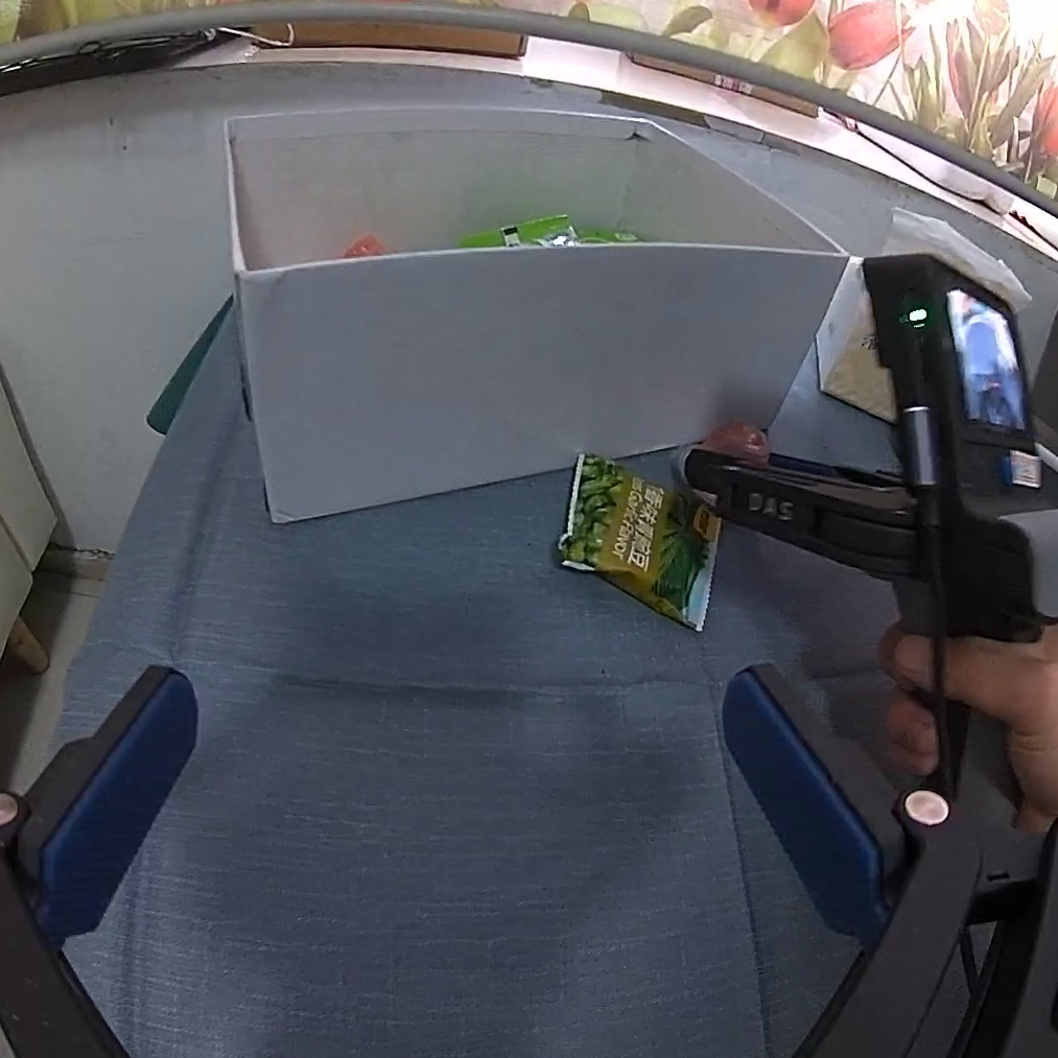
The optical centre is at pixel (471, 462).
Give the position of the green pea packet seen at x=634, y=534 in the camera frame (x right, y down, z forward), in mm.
72, 21, 266
